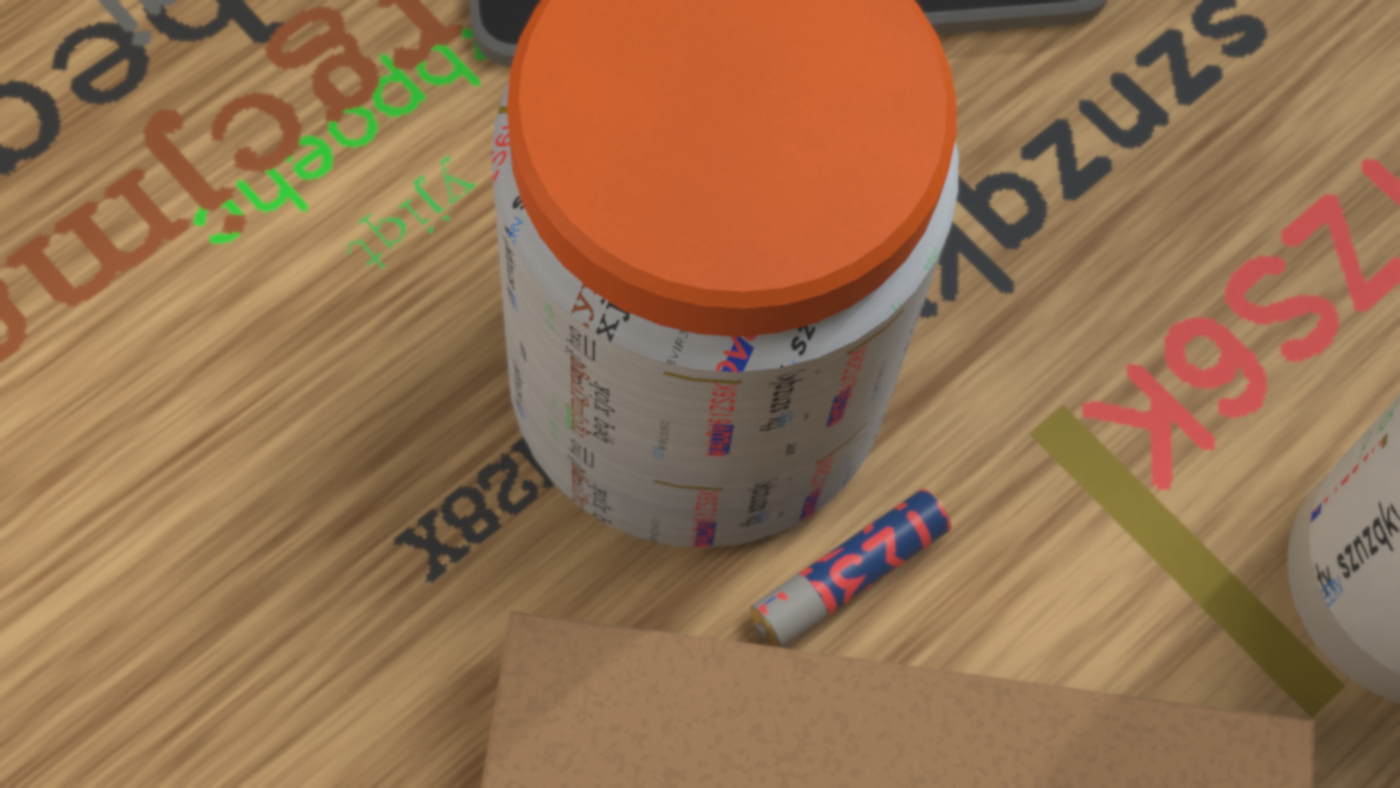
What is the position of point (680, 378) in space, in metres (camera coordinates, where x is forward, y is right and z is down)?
(0.358, -0.003, -0.003)

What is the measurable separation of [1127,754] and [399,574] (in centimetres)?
14.8

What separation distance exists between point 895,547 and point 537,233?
0.12 metres

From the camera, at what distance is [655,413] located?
1.230ft

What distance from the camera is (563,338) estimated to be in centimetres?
36.8

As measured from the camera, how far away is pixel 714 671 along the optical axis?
40.3 cm

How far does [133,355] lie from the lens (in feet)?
1.49

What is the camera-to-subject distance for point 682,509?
16.43 inches

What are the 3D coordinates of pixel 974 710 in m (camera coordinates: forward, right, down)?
(0.402, 0.051, 0.059)

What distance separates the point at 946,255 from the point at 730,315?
0.464 feet

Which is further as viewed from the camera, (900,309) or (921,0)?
(921,0)

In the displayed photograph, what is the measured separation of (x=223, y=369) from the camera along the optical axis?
17.87 inches

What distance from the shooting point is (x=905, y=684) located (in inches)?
15.89

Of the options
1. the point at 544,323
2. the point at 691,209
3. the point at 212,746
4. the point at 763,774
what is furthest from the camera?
the point at 212,746

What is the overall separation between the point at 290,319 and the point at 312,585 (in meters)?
0.06

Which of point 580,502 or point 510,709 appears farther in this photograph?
point 580,502

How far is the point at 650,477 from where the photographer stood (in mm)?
405
